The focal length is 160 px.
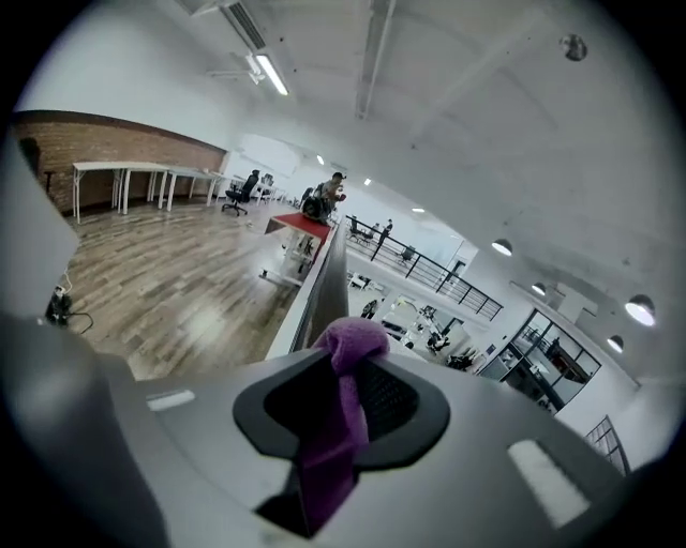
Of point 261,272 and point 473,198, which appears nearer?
point 261,272

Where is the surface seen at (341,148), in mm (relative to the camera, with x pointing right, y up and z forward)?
(-175, 2798, 3174)

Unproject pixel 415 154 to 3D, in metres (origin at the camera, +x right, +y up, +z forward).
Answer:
(1.509, 2.618, 3.037)

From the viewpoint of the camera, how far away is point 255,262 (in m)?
2.017

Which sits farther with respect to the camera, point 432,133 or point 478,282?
point 478,282

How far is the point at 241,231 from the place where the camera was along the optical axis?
2.657 m

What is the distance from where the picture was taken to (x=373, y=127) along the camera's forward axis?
283.9 centimetres

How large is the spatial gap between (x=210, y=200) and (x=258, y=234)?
1.922 m

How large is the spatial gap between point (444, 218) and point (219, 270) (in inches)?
183.81

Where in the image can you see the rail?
(327,291)

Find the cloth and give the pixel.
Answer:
(340, 399)

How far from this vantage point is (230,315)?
3.810 feet

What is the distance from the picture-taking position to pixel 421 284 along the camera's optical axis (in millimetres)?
4805

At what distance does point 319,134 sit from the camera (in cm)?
304.4

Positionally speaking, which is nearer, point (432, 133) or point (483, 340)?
point (432, 133)

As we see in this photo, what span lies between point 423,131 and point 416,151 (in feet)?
1.657

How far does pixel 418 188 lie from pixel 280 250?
3375mm

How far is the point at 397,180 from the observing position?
340.8cm

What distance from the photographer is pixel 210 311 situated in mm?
1067
